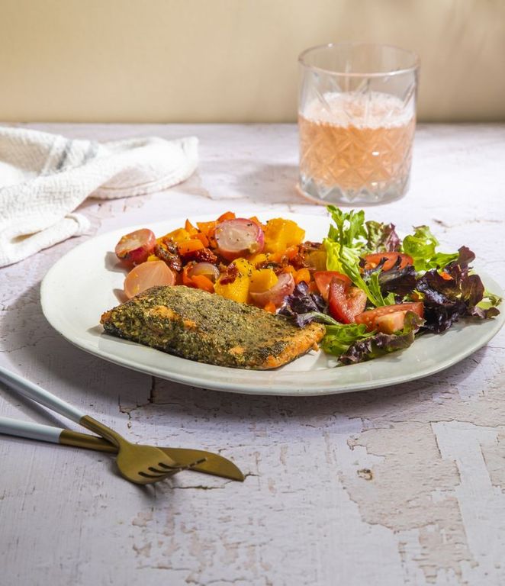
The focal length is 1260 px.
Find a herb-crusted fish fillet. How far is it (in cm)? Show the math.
Pixel: (210, 328)
Edges: (106, 311), (313, 345)
Apparent size = sqrt((313 - 106)^2 + (345 - 311)^2) = 210 px
True size: about 11.5 cm
Distance from the camera = focal length * true size / apparent size = 1260 * 11.5 / 210 = 69.0 cm
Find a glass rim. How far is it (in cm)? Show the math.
Pixel: (355, 74)
Edges: (298, 57), (419, 62)
Apparent size = sqrt((419 - 298)^2 + (62 - 57)^2) = 121 px
True size: about 8.9 cm
Distance from the camera = focal length * true size / apparent size = 1260 * 8.9 / 121 = 92.7 cm
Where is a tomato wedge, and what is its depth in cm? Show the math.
Pixel: (387, 310)
Edges: (355, 321), (423, 304)
Apparent size = sqrt((423 - 355)^2 + (321 - 304)^2) = 70 px
True size: about 3.9 cm
Distance from the camera = focal length * true size / apparent size = 1260 * 3.9 / 70 = 70.2 cm
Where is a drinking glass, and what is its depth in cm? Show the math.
Pixel: (356, 122)
Edges: (350, 203), (361, 43)
Apparent size = sqrt((361 - 350)^2 + (203 - 43)^2) = 160 px
True size: about 11.7 cm
Distance from the camera = focal length * true size / apparent size = 1260 * 11.7 / 160 = 92.1 cm
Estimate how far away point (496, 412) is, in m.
0.671
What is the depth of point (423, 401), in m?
0.677
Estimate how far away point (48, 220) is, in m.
0.881
